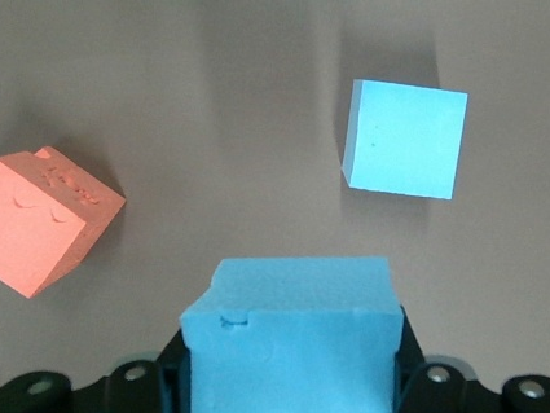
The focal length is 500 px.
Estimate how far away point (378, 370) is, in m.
0.13
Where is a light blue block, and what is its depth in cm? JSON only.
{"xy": [291, 339], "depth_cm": 12.9}
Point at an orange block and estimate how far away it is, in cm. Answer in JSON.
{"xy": [35, 212], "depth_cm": 28.0}
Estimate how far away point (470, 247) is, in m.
0.36
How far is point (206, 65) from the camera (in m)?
0.33
